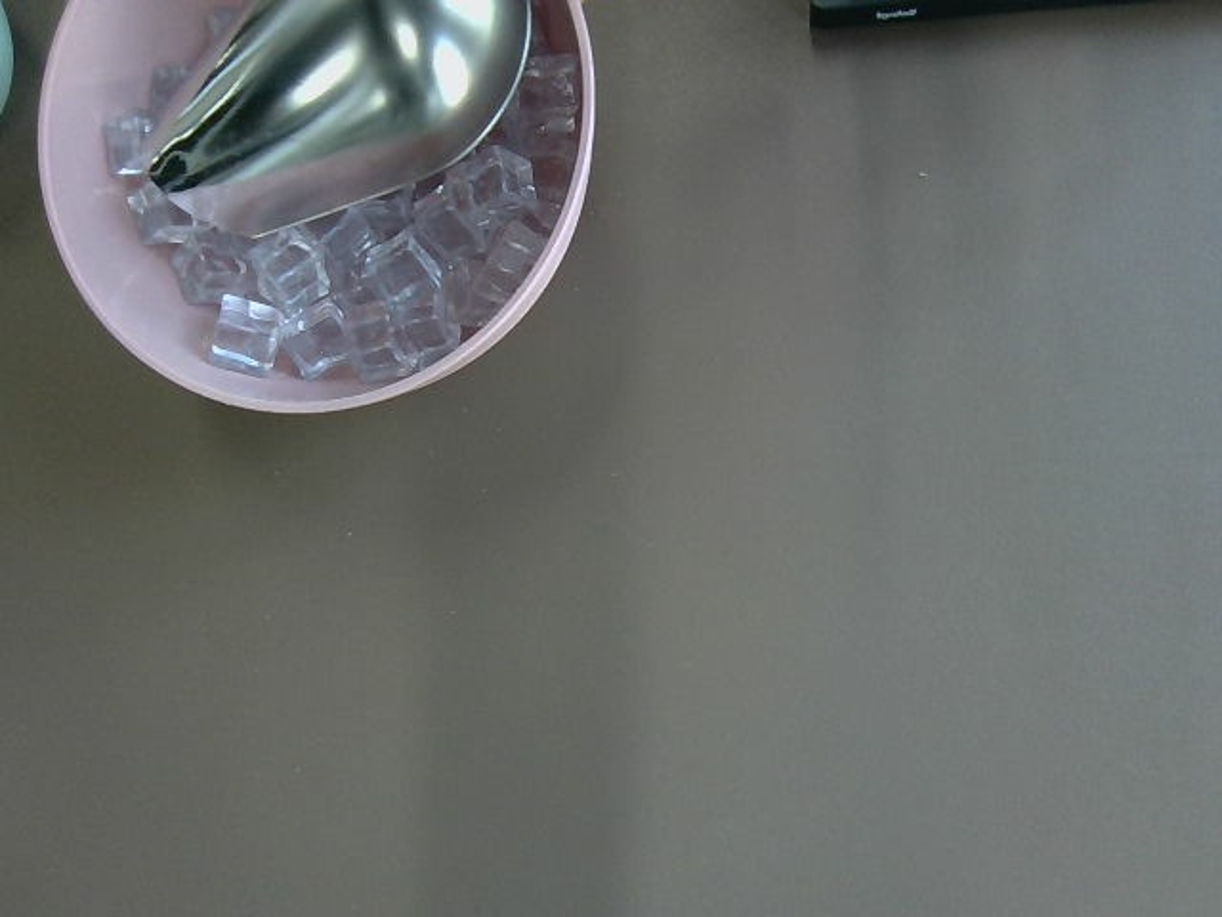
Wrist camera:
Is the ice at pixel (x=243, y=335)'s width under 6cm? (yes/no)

Yes.

